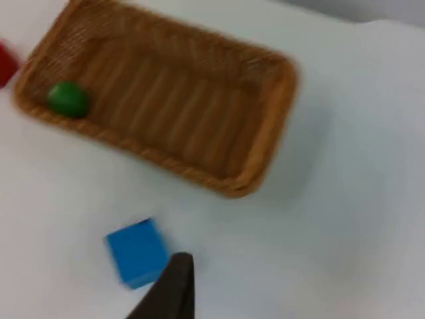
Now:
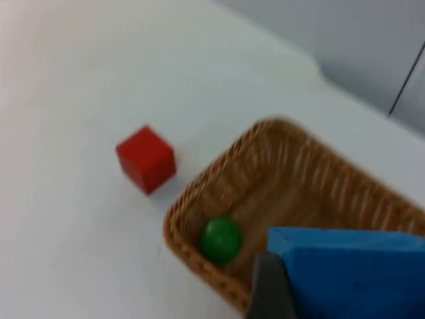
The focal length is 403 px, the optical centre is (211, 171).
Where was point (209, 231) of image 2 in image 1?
[54, 95]
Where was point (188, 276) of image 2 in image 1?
[53, 141]
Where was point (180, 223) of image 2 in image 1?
[27, 95]
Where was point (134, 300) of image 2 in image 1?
[11, 170]
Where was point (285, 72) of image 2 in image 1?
out of view
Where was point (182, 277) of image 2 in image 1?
[48, 143]
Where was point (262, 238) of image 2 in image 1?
[109, 95]
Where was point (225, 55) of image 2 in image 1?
out of view
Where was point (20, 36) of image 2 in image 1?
out of view
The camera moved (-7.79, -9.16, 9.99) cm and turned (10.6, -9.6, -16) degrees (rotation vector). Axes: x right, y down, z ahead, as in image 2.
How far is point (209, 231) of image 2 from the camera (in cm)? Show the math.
Same point in image 1: (54, 95)
Lens distortion: small
Corrected for the turn = (54, 95) rotated by (-10.6, 9.6, 16) degrees = (145, 143)
Disparity in y = 143 - 231 = -88 px
Pixels from centre = 143 - 171 = -28 px
Depth = (focal length · move down - pixels from centre · move ahead) / disparity = (403 · (-9.16) - (-28) · 9.99) / (-88) = (-3691.48 - (-279.72)) / (-88) = -3411.76 / (-88) = 38.8 cm
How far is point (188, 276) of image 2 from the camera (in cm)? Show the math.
Same point in image 1: (53, 141)
Lens distortion: small
Corrected for the turn = (53, 141) rotated by (-10.6, 9.6, 16) degrees = (130, 183)
Disparity in y = 183 - 276 = -93 px
Pixels from centre = 183 - 171 = 12 px
Depth = (focal length · move down - pixels from centre · move ahead) / disparity = (403 · (-9.16) - 12 · 9.99) / (-93) = (-3691.48 - 119.88) / (-93) = -3811.36 / (-93) = 41.0 cm
